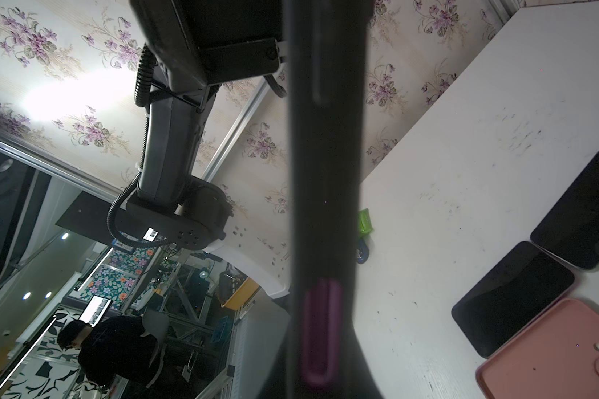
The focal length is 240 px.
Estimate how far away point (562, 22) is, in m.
0.47
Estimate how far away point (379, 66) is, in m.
0.67
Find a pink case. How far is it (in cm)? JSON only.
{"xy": [547, 365], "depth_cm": 26.6}
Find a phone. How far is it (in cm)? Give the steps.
Pixel: (528, 280)
Edge pixels: (466, 335), (552, 257)
Size in the image = sqrt((552 - 466)^2 + (335 - 257)^2) = 116 px
True size ≈ 14.4 cm
Depth = focal length * true size / size in the image = 240 * 14.4 / 116 = 29.8 cm
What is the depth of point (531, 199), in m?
0.36
